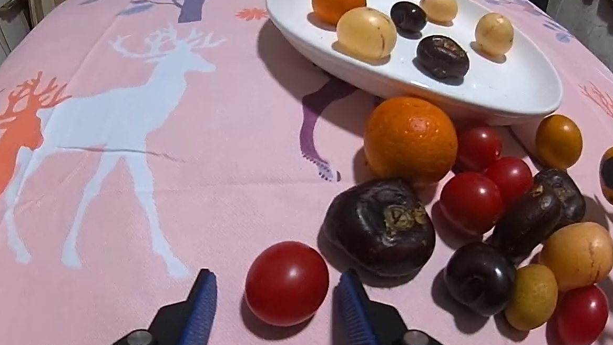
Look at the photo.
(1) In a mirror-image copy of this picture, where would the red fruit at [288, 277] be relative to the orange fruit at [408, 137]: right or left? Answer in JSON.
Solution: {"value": "right"}
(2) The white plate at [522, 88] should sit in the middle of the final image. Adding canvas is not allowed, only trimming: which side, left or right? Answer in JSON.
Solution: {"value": "left"}
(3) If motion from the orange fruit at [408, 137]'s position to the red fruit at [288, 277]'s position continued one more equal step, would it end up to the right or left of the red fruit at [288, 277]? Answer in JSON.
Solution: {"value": "left"}
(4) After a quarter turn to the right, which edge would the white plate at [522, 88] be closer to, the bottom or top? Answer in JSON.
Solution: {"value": "bottom"}
